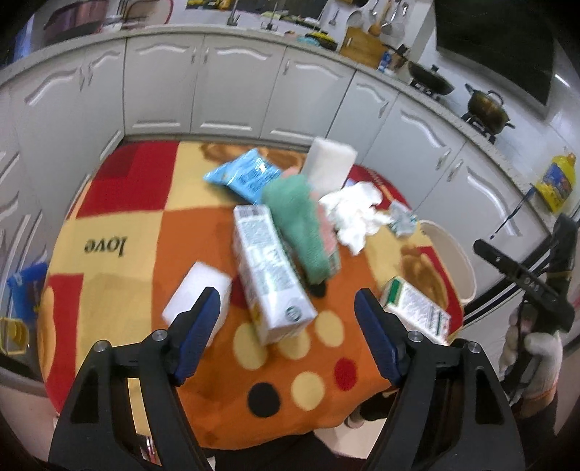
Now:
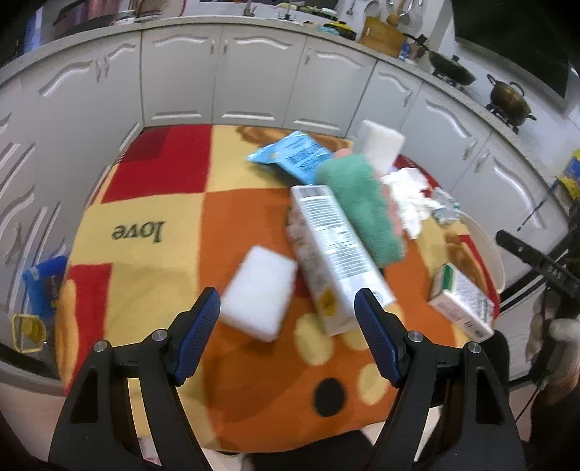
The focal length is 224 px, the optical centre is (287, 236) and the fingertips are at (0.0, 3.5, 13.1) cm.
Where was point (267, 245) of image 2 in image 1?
[210, 260]
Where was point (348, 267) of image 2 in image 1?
[274, 283]
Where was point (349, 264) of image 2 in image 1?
[275, 280]
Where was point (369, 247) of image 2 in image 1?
[302, 264]
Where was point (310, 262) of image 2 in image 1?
[244, 278]
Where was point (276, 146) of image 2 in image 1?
[230, 165]
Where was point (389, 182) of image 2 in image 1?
[332, 200]
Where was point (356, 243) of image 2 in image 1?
[284, 260]
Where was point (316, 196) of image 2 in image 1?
[253, 216]
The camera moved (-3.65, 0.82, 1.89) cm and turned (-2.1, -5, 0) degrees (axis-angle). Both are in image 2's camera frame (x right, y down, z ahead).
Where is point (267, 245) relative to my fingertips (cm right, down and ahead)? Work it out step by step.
Same point in image 1: (210, 260)
Lens distortion: small
Corrected for the turn = (210, 260) rotated by (2.1, 5, 0) degrees = (231, 251)
Disparity in x = 231 - 267 = -36 px
Pixels from centre = 231 - 287 = -56 px
Depth = (focal length × move right - pixels from centre × move ahead) / disparity = (224 × (-3.65) - (-56) × 1.89) / (-36) = (-817.6 - (-105.84)) / (-36) = -711.76 / (-36) = 19.8 cm
Right of the camera = (x - centre x) × depth / focal length = (267 - 287) × 19.8 / 224 = -1.8 cm
Down from the camera = (y - centre y) × depth / focal length = (245 - 236) × 19.8 / 224 = 0.8 cm
From the fingertips = (right, down, depth) - fingertips = (-1.8, 0.8, 19.8) - (0.0, 3.5, 13.1) = (-1.8, -2.7, 6.7) cm
Would closing now pinch that exact spot? no
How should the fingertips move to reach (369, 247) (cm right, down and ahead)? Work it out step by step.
Same point in image 1: (302, 264)
Lens distortion: too large to triangulate
Estimated depth ≈ 17.2 cm
Right of the camera ≈ 6.7 cm
Down from the camera ≈ 0.9 cm
From the fingertips = (right, down, depth) - fingertips = (6.7, 0.9, 17.2) - (0.0, 3.5, 13.1) = (6.7, -2.6, 4.1) cm
Would closing now pinch that exact spot? no
